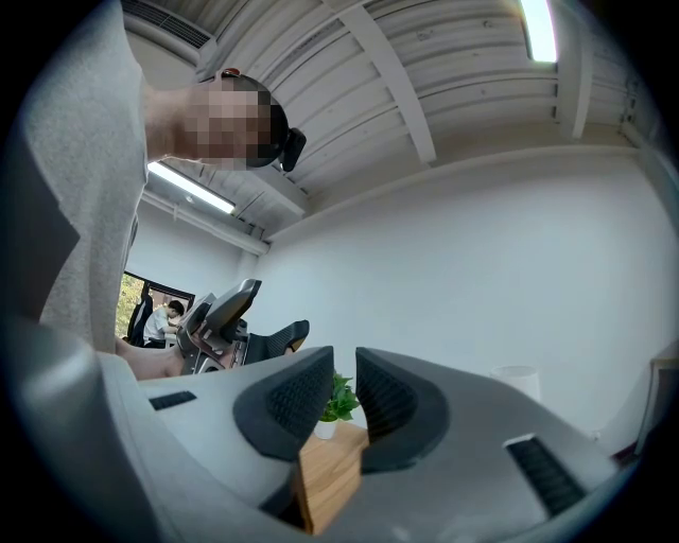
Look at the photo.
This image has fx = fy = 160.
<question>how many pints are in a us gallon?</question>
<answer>8 pints</answer>
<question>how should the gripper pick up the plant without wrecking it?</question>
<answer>grip it gently by the pot rather than the leaves, and keep it upright.</answer>
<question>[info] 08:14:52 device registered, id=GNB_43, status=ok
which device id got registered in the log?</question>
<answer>the registered id is GNB_43.</answer>
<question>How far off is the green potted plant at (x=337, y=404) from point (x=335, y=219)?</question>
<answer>About 1.78 meters</answer>
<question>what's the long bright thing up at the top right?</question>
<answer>it's a ceiling light.</answer>
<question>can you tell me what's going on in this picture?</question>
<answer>it's a fisheye view from a gripper in a white-walled room, with someone in a grey top standing close by on the left and another person sitting in the background.</answer>
